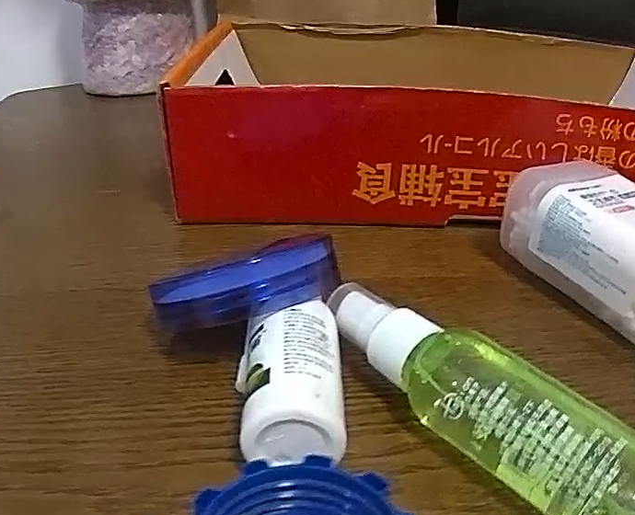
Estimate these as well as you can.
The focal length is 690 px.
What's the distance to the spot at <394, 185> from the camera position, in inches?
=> ~12.7 inches
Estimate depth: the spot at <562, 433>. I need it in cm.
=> ~16.1 centimeters
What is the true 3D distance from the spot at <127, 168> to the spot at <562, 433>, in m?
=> ~0.330 meters
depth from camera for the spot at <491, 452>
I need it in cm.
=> ~17.2 centimeters
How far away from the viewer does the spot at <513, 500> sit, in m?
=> ~0.177 meters
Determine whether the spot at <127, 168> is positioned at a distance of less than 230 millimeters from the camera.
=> no
